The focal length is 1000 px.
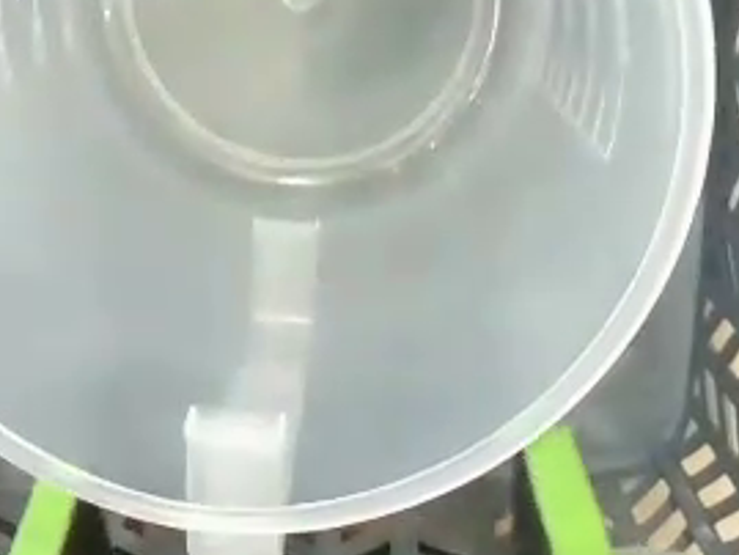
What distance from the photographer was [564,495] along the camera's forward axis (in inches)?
5.03

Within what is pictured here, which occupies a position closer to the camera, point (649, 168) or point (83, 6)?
point (649, 168)

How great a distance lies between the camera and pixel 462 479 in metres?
0.108

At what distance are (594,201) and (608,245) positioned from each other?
0.039 ft

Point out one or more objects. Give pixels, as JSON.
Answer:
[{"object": "clear measuring beaker", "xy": [265, 39]}]

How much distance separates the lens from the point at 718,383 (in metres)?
0.215

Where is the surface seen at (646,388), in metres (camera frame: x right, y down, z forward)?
(0.066, 0.027, 0.232)

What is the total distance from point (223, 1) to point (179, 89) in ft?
0.069

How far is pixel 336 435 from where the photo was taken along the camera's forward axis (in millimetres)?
123

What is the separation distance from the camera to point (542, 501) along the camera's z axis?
127mm

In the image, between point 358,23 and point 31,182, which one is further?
point 358,23

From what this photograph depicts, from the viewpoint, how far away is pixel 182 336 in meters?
0.149

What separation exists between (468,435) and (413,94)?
10.9cm

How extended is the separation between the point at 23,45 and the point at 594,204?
3.71 inches

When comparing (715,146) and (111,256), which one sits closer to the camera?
(111,256)

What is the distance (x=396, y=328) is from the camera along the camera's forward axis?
145mm

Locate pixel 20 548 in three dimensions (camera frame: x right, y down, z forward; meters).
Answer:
(-0.043, 0.035, 0.117)

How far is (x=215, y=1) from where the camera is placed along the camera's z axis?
0.644ft
